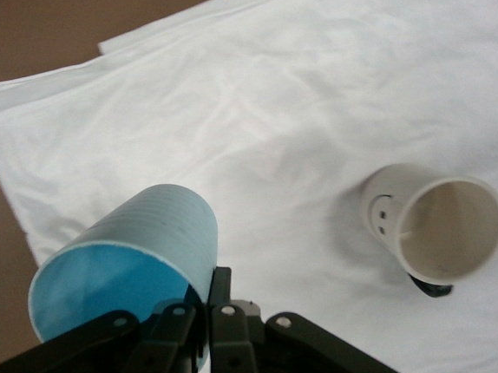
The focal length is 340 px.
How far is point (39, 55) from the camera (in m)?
0.318
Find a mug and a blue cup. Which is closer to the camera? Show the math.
Mug: at (434, 224), depth ≈ 34.4 cm
Blue cup: at (127, 262), depth ≈ 20.8 cm
Depths: 20.8 < 34.4
Closer to the camera: blue cup
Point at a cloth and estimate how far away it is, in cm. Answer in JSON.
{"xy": [256, 110], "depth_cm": 33.2}
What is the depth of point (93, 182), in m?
0.331
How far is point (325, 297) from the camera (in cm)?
36.2
